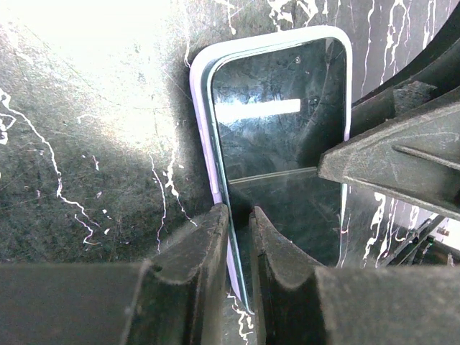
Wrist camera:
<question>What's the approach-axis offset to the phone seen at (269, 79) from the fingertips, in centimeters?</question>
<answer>3.5</answer>
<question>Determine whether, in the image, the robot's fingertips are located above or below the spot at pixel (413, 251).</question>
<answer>above</answer>
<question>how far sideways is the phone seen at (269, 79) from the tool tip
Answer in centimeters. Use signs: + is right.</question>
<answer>1.4</answer>
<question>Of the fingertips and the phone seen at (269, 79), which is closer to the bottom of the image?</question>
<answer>the fingertips</answer>
